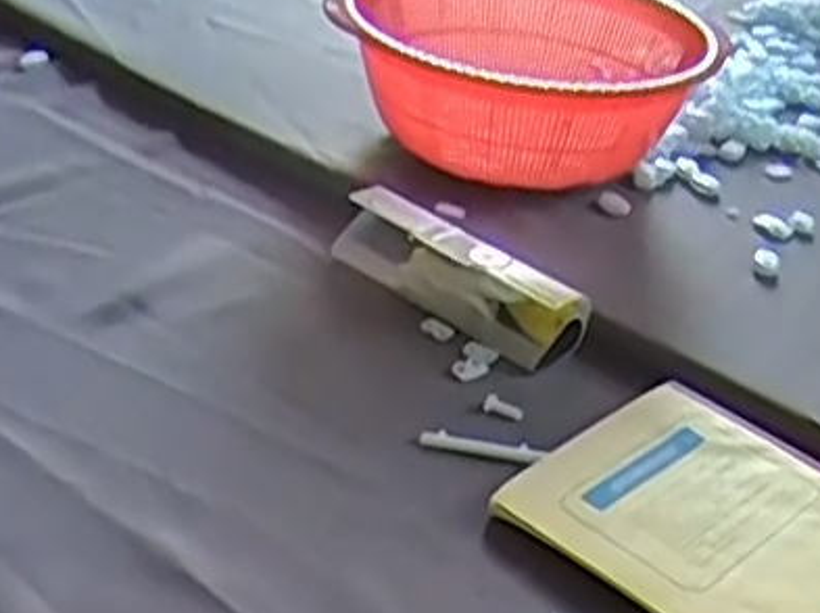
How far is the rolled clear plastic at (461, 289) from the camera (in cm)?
67.0
